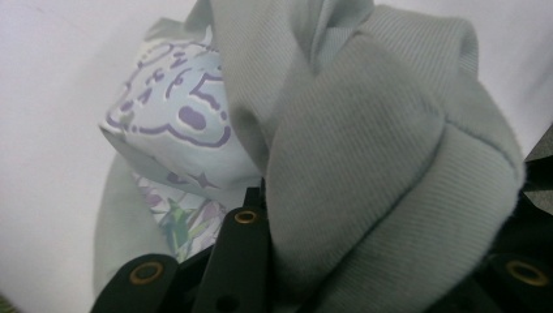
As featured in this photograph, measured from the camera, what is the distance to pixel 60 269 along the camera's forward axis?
221 millimetres

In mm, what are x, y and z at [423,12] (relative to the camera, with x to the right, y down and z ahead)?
(137, -135, 262)

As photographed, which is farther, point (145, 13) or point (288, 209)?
point (145, 13)

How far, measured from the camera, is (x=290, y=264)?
67mm

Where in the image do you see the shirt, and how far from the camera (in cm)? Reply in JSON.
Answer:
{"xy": [365, 162], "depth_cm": 5.7}

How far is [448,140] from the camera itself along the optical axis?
5.4cm

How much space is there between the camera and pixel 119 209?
0.732 ft

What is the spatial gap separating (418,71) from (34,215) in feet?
0.92

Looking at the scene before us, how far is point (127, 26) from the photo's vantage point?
235 millimetres

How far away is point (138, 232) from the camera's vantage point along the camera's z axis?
215 mm

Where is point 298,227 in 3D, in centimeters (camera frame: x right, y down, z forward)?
(0.5, 1.6, 6.5)

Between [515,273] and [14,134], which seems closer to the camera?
[515,273]

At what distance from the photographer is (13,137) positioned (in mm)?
222

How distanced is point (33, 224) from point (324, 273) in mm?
258

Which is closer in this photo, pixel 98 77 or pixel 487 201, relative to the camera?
pixel 487 201

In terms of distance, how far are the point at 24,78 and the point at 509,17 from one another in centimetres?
43.4

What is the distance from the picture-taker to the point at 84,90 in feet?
0.75

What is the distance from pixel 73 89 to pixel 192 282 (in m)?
0.23
